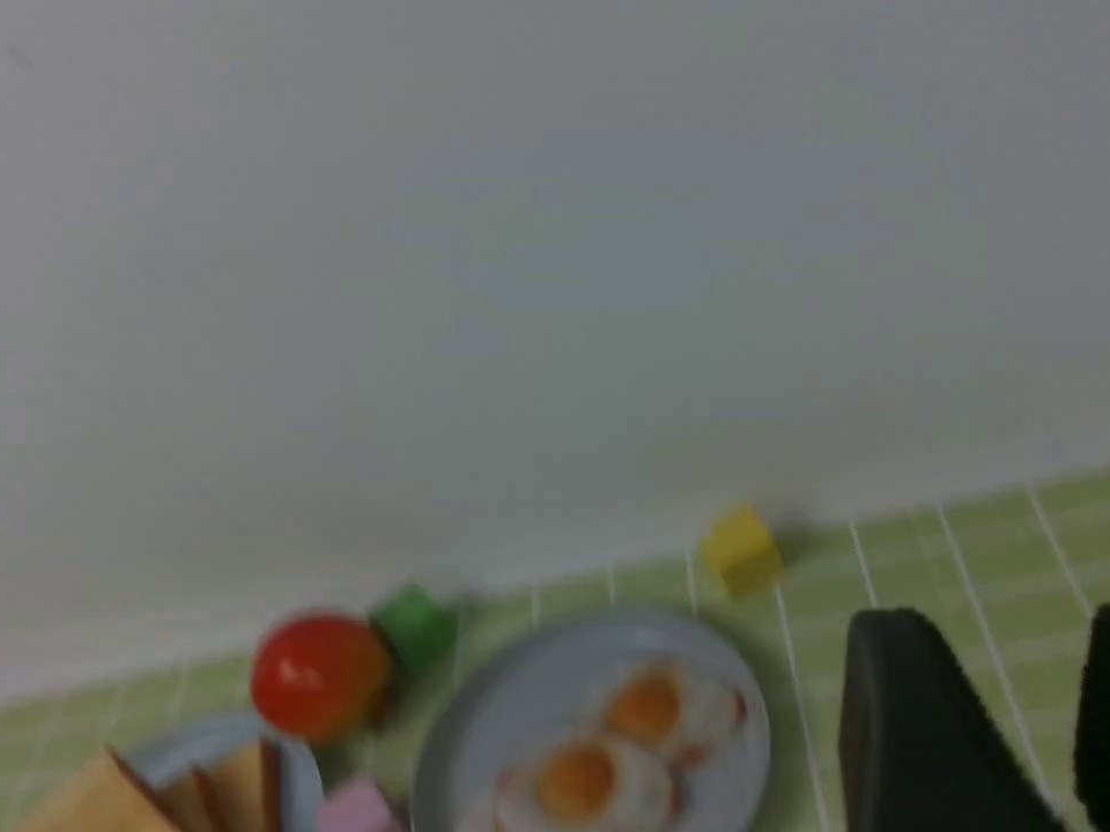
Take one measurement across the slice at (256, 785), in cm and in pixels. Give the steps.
Actual size ≈ 3.7 cm
Endpoints: (214, 787), (280, 784)
Size in pixels = sqrt((280 - 214)^2 + (787 - 784)^2) = 66 px
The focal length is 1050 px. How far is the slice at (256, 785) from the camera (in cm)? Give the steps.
Distance = focal length * actual size / size in pixels = 1050 * 3.7 / 66 = 58.9 cm
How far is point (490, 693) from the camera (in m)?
0.604
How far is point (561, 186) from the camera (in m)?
0.494
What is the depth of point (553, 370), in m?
0.566
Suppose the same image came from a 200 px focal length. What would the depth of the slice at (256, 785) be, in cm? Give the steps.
Distance = focal length * actual size / size in pixels = 200 * 3.7 / 66 = 11.2 cm
